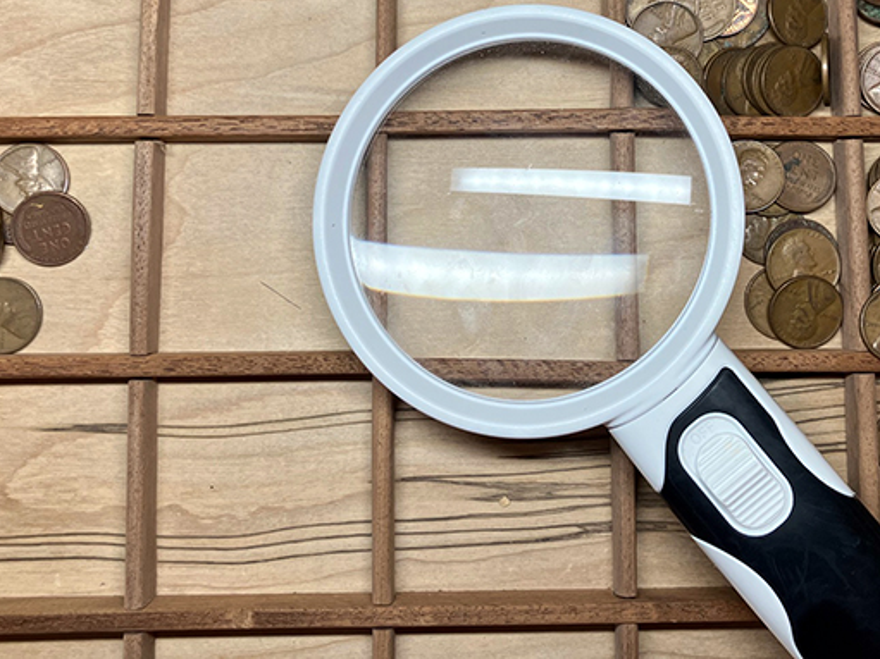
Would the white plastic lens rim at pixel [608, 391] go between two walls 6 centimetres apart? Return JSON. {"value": false}
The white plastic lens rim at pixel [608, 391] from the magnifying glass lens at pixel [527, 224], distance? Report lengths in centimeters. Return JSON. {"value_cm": 4.3}
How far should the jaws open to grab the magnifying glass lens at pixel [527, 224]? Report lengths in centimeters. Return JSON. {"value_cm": 8.5}
